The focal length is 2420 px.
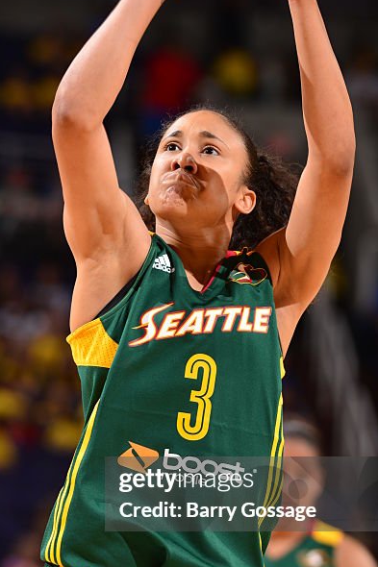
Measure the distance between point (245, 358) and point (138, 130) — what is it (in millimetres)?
20727

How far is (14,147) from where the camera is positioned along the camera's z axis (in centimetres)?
2505

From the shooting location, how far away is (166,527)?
4.82 meters

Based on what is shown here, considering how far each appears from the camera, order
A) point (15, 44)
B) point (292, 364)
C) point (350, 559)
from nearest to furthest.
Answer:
point (350, 559) < point (292, 364) < point (15, 44)

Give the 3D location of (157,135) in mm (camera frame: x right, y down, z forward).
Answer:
(-79, -365, 5996)

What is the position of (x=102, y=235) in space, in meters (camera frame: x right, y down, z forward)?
(-0.18, -0.10, 5.08)

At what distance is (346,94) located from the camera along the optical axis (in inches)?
212

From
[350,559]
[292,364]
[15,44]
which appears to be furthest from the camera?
[15,44]

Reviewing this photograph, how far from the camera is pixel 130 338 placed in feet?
16.4

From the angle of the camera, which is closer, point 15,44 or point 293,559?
point 293,559

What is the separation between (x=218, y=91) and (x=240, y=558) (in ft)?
76.3

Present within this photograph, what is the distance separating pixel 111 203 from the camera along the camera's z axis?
500cm

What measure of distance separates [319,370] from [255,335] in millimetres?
18034

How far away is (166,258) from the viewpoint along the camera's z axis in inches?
208

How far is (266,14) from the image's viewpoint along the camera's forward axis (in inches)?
1177

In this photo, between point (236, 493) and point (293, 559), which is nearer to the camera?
point (236, 493)

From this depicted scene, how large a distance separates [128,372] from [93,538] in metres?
0.36

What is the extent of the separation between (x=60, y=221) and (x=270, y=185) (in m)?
17.9

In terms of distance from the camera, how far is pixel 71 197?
4960 millimetres

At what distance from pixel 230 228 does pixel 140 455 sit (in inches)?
33.9

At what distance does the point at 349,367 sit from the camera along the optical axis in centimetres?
2203

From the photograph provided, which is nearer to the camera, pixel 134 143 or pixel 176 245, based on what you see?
pixel 176 245

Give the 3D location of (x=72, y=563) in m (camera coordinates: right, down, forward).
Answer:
(-0.23, 0.56, 4.85)
